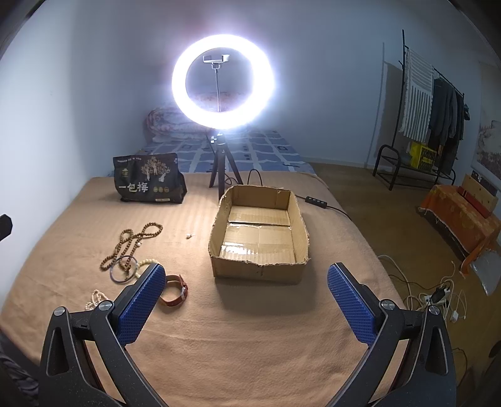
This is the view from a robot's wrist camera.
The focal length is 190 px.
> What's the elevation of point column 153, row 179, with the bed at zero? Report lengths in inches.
Its height is 2.9 inches.
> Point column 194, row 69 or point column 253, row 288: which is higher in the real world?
It's point column 194, row 69.
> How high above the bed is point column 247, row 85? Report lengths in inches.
Its height is 12.9 inches.
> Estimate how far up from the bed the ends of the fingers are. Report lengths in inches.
The tips are 7.6 inches up.
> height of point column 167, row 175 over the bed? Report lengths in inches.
It's 3.4 inches up.
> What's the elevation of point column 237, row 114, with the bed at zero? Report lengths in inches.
It's 9.8 inches up.
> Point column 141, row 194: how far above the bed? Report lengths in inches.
Its height is 1.1 inches.
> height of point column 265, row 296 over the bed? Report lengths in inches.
It's 0.0 inches up.
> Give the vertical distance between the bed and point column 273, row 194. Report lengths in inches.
Its height is 1.9 inches.
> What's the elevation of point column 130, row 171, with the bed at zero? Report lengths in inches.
Its height is 3.9 inches.
